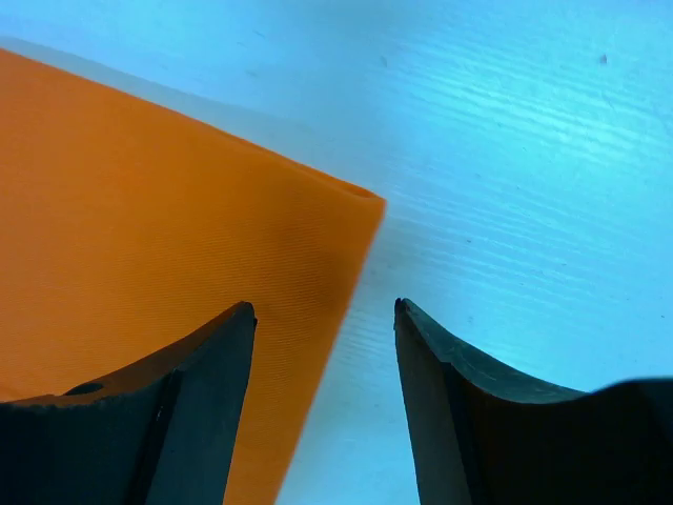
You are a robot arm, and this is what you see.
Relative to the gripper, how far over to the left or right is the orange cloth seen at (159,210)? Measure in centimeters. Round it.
8 to the left
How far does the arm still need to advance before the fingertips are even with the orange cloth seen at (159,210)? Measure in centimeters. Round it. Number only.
6
